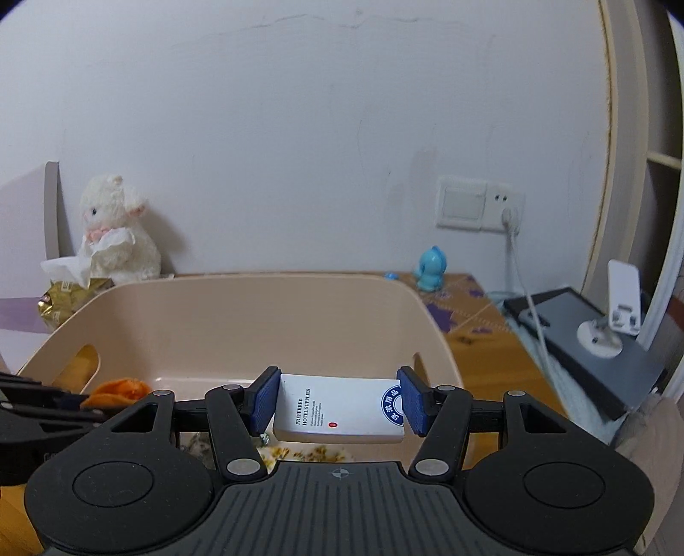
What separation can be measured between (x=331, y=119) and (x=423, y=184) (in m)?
0.187

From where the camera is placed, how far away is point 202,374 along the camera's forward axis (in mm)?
311

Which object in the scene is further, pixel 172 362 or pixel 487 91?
pixel 487 91

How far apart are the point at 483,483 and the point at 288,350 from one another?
0.259 meters

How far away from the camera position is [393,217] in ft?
1.735

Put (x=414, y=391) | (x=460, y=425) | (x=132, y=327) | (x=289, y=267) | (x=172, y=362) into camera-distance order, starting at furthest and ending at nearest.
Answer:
(x=289, y=267)
(x=172, y=362)
(x=132, y=327)
(x=414, y=391)
(x=460, y=425)

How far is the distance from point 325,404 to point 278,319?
169 millimetres

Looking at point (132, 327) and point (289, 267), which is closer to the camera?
point (132, 327)

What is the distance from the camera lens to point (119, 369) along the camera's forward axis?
0.264m

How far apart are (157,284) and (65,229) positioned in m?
0.537

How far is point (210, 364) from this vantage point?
0.306 metres

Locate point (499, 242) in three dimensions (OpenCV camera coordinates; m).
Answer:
(0.305, -0.110, 0.544)

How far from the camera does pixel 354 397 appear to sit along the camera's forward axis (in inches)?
4.98

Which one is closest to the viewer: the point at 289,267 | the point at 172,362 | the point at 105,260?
the point at 172,362

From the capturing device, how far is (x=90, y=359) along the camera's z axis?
33.5 centimetres

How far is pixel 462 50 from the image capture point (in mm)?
379

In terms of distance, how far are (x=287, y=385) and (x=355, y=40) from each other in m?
0.514

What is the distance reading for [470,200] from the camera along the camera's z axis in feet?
1.657

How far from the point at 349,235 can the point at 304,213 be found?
0.283 feet

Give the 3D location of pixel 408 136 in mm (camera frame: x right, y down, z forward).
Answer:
(114, -265, 460)

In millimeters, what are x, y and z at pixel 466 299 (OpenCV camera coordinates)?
(201, -2, 476)

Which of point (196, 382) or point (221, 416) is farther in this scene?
point (196, 382)

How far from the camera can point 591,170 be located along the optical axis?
1.505ft
